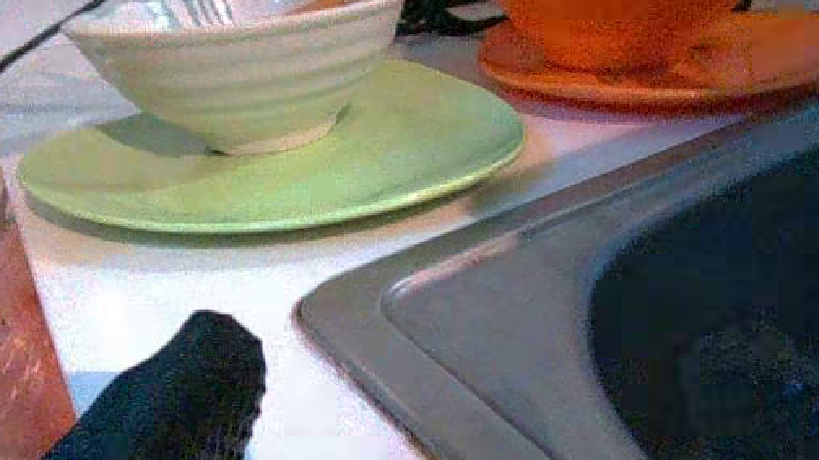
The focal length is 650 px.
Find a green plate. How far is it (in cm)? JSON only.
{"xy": [420, 134], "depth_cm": 32.1}
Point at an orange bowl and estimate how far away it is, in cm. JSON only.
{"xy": [626, 25], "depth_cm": 35.2}
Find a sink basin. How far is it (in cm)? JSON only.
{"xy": [522, 338], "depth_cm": 18.9}
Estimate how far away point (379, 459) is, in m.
0.155
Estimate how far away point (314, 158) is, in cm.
30.7
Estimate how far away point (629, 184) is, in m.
0.268
